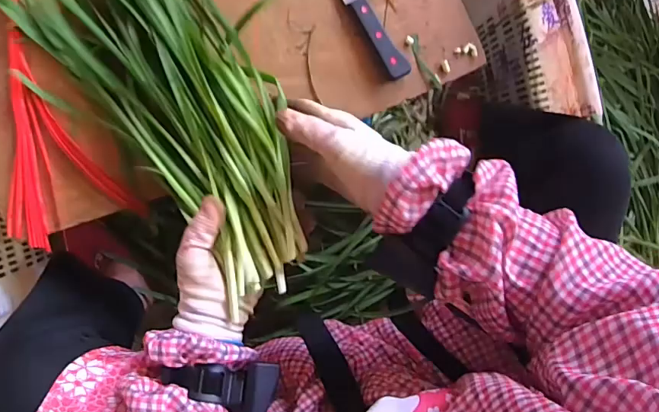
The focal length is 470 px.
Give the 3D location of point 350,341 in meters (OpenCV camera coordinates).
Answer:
(0.031, 0.158, 0.535)

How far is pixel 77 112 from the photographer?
0.447m

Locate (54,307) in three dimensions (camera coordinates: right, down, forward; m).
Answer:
(-0.292, 0.127, 0.449)

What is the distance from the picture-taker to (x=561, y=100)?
1.837 feet

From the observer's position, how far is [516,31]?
62.4 centimetres

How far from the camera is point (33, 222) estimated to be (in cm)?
44.4

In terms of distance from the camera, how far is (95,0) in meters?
0.419

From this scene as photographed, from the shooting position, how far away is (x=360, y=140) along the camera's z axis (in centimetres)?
37.4

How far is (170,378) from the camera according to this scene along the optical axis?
1.212ft

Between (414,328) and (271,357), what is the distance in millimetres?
164

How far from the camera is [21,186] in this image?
0.438 meters

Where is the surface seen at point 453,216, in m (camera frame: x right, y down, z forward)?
(0.099, 0.012, 0.366)

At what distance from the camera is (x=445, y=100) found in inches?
31.40
